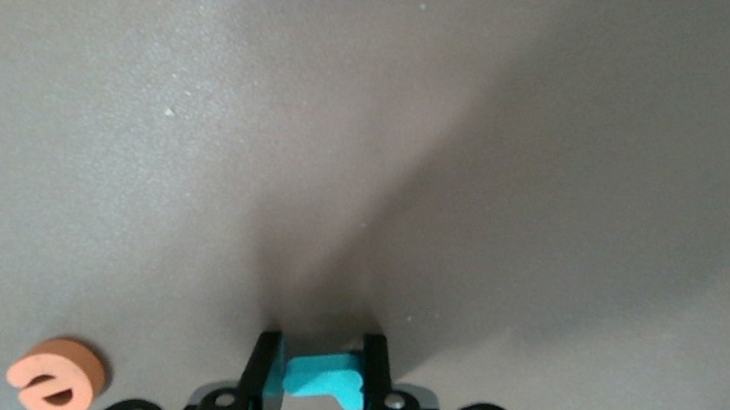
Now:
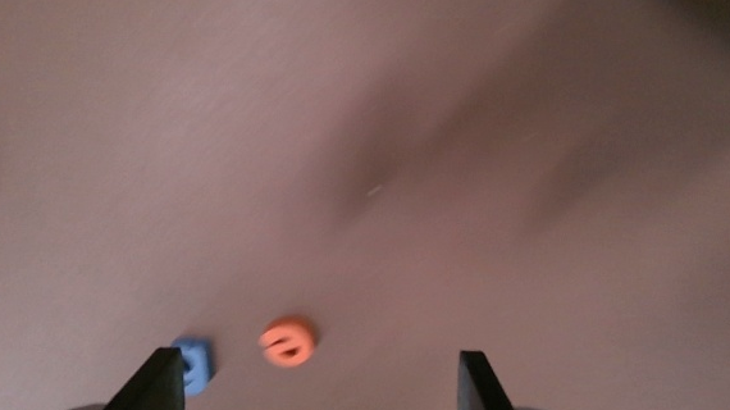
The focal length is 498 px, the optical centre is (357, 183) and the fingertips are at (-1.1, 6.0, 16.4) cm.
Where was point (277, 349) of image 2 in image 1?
[40, 390]
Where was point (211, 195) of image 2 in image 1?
out of view
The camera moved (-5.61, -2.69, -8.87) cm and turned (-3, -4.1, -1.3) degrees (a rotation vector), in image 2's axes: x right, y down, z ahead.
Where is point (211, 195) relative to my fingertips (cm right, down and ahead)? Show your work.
In image 1: out of view, so can't triangulate
Depth by eye ≈ 24.0 cm
Right of the camera = (x - centre x) * depth / focal length = (211 - 357) * 24.0 / 498 = -7.0 cm
Down from the camera = (y - centre y) * depth / focal length = (195 - 183) * 24.0 / 498 = 0.6 cm
Offset = (right, down, depth) - fingertips = (-7.0, 0.6, 24.0) - (-1.1, 6.0, 16.4) = (-5.9, -5.4, 7.6) cm
Between the fingers? no
